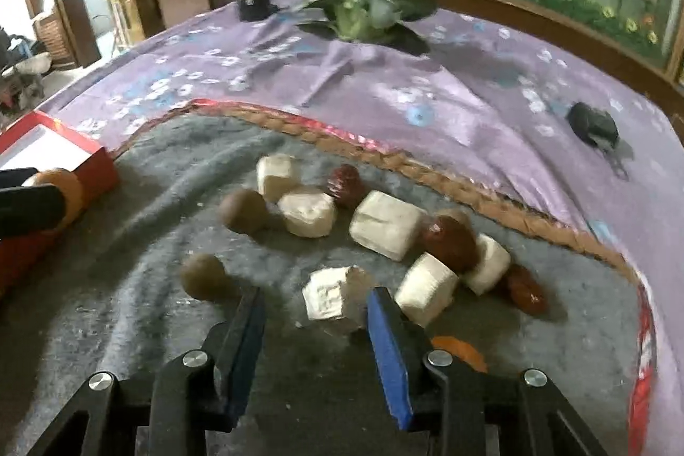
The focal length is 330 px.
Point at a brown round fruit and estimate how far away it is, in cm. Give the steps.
Location: (244, 212)
Opposite edges: (223, 223), (265, 202)
Size in the image = sqrt((265 - 223)**2 + (223 - 202)**2) = 47 px
Actual size ~ 2.4 cm
Depth = focal length * actual size / size in the image = 330 * 2.4 / 47 = 16.9 cm
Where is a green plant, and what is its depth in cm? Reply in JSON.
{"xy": [364, 0], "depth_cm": 29.6}
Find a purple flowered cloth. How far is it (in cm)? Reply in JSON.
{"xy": [478, 107], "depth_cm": 22.0}
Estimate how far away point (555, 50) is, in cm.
37.4
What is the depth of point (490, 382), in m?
0.067
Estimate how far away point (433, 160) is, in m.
0.193
